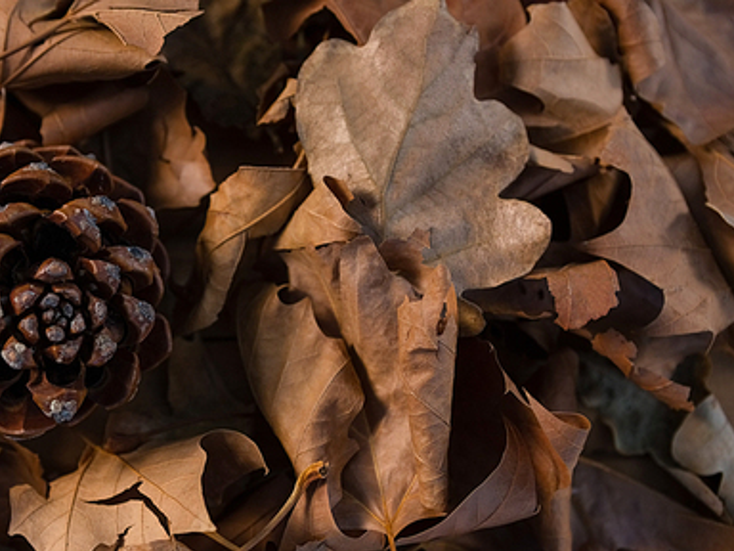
Operator: Depth estimate for the pale tan leaf at (234,228), please. Answer in m. A rough figure will do. Answer in JSON.
Robot: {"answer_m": 0.38}
Operator: In this photo, does the pine cone at (25,287) lie less than 0.46 metres from the point the shot was taken from? Answer in JSON.
Robot: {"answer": true}
Operator: Depth to the curled dry leaf at (125,500), please. Answer in m. A rough figure will do. Answer in JSON.
Robot: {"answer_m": 0.37}
Operator: Can you estimate how far the dry leaf at (387,375) is from the curled dry leaf at (125,500)? Answer in m. A rough figure will do. Answer in JSON.
Robot: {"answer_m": 0.08}
